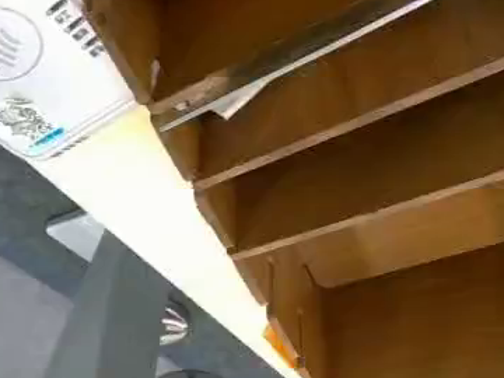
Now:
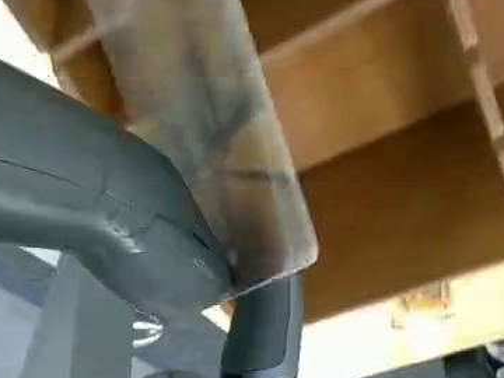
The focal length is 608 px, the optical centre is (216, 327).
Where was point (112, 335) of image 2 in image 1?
[140, 328]
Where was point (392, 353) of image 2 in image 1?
out of view
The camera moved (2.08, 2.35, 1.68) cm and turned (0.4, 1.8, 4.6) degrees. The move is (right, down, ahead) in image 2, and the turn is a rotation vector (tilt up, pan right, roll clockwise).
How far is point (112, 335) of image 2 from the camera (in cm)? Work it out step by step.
Same point in image 1: (140, 328)
Lens distortion: small
With the camera's turn undone = (140, 328) rotated by (-0.4, -1.8, -4.6) degrees = (121, 339)
Parallax in x = 121 - 112 = 9 px, too small to triangulate
Depth ≈ 141.5 cm
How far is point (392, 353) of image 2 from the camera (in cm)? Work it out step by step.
Same point in image 1: out of view, so can't triangulate
Depth ≈ 57.1 cm
